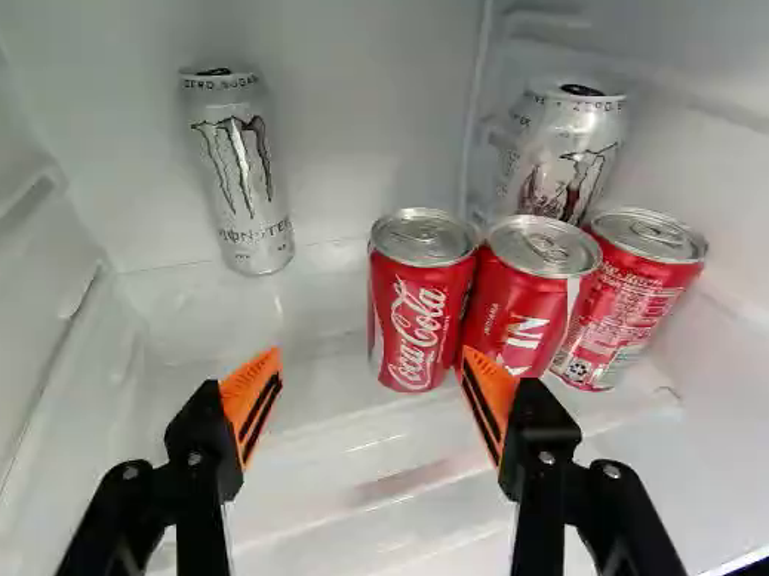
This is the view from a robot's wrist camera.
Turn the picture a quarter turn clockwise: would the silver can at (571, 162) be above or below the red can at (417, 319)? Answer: Below
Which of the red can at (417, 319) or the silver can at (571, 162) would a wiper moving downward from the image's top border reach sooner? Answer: The silver can
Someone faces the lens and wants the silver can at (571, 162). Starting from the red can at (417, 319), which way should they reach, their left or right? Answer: Left
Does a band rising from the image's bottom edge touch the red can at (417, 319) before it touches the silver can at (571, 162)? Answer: Yes
